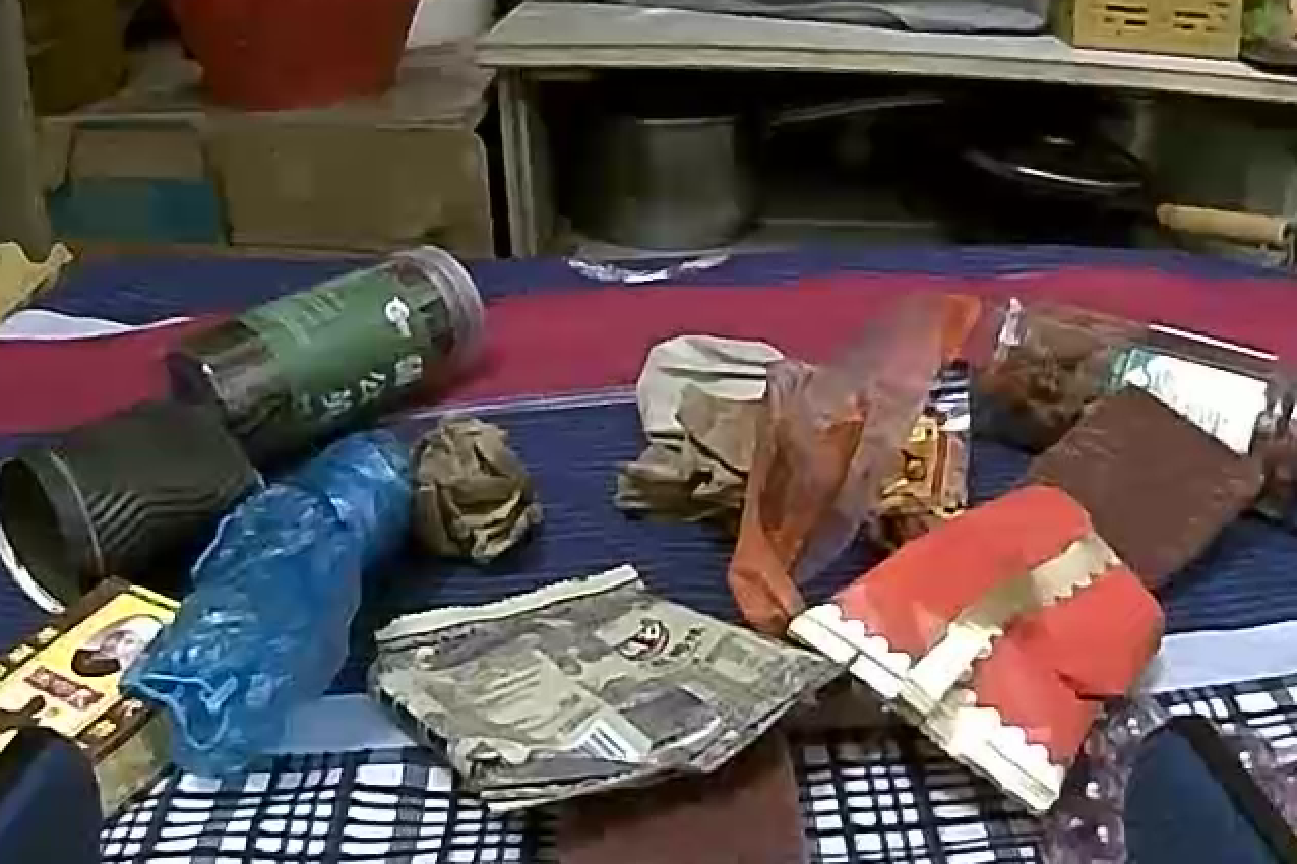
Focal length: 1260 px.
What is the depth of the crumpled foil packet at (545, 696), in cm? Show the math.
Physical span ≈ 9.6 cm
Opposite edges: (415, 727), (784, 642)
Span in pixels = √((784 - 415)² + (727 - 642)²) = 379 px
Depth = focal length · physical span / span in pixels = 1260 · 9.6 / 379 = 31.9 cm
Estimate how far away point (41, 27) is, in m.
0.912
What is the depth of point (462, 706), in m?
0.314
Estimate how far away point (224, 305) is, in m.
0.579
